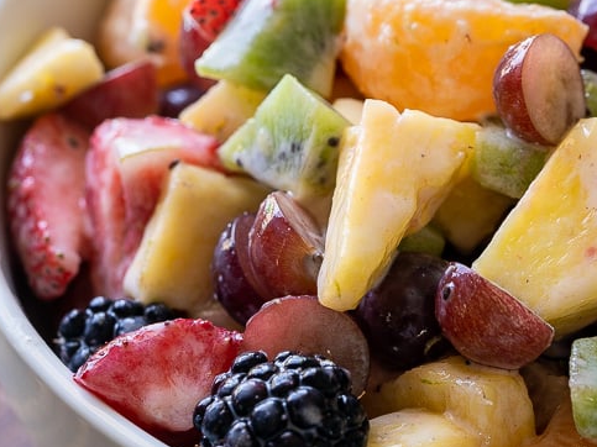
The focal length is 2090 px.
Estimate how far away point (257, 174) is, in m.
0.329
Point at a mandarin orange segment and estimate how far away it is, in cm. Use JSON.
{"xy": [436, 45], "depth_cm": 32.4}
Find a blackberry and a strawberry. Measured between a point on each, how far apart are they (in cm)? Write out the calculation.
Blackberry: pixel (283, 426), depth ≈ 28.2 cm
Strawberry: pixel (48, 204), depth ≈ 35.1 cm
Difference across the image ≈ 5.1 cm
Depth difference = 35.1 − 28.2 = 6.9 cm
Straight-line distance = √(difference across the image² + depth difference²) = √(5.1² + 6.9²) = 8.6 cm
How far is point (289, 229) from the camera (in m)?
0.309
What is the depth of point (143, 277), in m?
0.328
